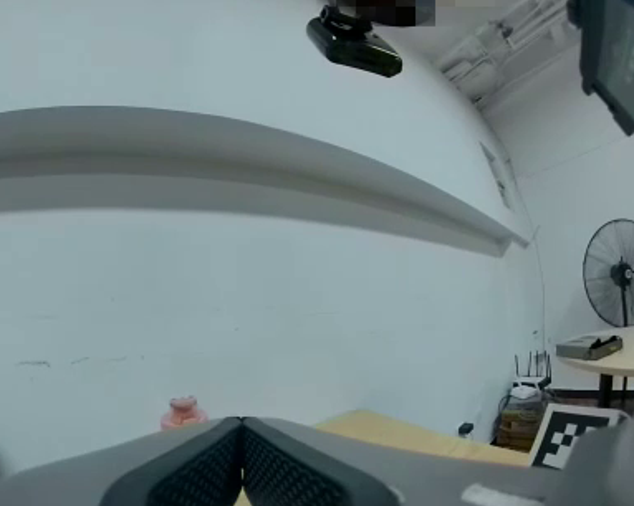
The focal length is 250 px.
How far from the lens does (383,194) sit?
3.492 feet

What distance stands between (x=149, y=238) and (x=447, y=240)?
1.411 metres

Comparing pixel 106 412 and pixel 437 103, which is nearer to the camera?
pixel 106 412

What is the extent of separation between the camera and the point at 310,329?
2.235 ft

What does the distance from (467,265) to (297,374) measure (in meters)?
1.317

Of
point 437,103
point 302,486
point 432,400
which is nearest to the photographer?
point 302,486

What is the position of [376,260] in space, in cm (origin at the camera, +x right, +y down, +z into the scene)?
(21.9, 2.5, 94.3)

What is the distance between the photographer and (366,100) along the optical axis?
0.967 meters

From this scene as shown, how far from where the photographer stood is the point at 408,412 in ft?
2.773

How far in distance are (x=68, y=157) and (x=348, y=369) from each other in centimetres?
98.8

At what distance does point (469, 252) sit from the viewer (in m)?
1.551

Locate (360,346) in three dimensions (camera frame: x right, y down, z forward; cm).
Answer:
(14.6, 29.3, 77.6)

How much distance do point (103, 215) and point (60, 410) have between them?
0.454 m

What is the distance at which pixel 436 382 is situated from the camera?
100.1 centimetres

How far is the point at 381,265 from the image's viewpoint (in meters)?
0.954

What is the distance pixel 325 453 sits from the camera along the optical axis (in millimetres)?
70

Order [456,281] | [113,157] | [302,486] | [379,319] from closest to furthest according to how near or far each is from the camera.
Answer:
[302,486] < [113,157] < [379,319] < [456,281]

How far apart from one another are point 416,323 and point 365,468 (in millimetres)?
1035

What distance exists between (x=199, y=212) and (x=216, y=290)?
0.210m

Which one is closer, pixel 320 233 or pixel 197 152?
pixel 197 152

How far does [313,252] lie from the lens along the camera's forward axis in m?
0.772

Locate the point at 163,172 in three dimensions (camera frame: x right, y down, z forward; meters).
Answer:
(-0.385, -0.228, 0.570)

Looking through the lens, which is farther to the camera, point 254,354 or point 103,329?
point 254,354
